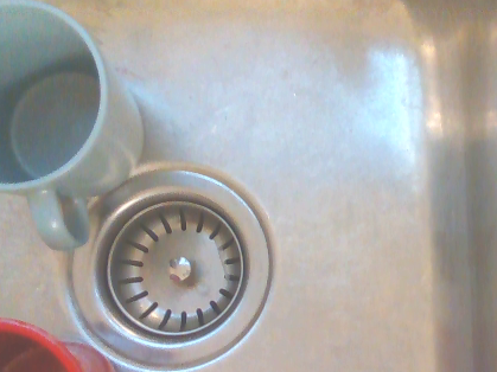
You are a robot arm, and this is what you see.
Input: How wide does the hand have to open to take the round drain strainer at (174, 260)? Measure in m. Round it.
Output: roughly 0.08 m
